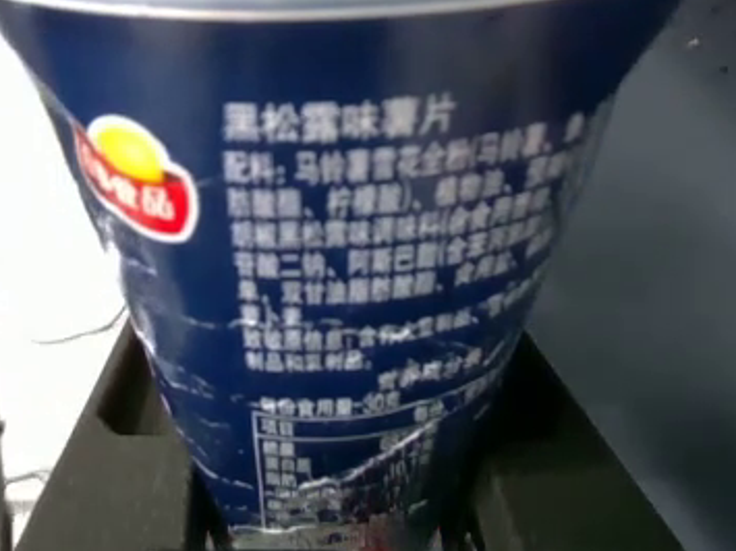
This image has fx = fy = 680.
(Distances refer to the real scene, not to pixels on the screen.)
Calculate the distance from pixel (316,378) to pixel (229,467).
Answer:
2.1 cm.
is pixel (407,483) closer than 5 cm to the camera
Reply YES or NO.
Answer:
NO.
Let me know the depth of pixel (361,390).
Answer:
6.3 cm.
